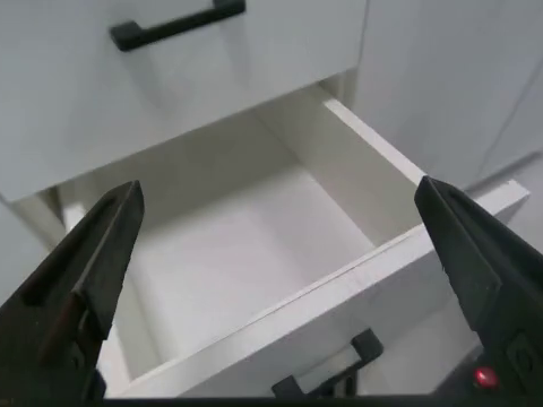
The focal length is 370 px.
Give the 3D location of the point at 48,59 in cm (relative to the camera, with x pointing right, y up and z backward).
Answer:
(-15.7, 10.1, -25.2)

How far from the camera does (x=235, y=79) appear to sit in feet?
1.12

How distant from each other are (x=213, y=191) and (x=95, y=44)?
0.29 m

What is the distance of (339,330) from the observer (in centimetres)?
28.4

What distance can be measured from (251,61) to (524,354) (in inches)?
12.29

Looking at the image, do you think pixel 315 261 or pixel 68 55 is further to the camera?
pixel 315 261

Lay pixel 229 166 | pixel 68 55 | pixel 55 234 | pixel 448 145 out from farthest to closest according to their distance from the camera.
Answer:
pixel 448 145 > pixel 229 166 > pixel 55 234 > pixel 68 55

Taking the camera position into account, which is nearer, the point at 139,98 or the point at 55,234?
the point at 139,98

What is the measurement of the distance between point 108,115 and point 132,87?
0.104 feet

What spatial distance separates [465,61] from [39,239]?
56.7 cm

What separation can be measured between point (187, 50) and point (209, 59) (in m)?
0.02

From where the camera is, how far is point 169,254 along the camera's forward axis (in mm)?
463

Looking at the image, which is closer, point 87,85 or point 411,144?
point 87,85

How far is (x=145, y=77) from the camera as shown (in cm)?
29.7

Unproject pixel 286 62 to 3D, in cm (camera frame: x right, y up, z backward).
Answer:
(1.4, 13.6, -36.1)

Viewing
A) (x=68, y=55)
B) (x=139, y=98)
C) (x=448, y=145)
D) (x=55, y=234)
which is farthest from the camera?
(x=448, y=145)

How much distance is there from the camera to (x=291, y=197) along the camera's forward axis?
519mm

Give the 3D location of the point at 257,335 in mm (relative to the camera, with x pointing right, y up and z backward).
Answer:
(-9, -82, -231)

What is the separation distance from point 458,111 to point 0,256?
25.28 inches

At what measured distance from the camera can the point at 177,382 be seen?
0.21 metres

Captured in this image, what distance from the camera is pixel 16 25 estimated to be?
230 millimetres

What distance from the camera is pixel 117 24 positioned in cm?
26.0

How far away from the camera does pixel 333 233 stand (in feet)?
1.57
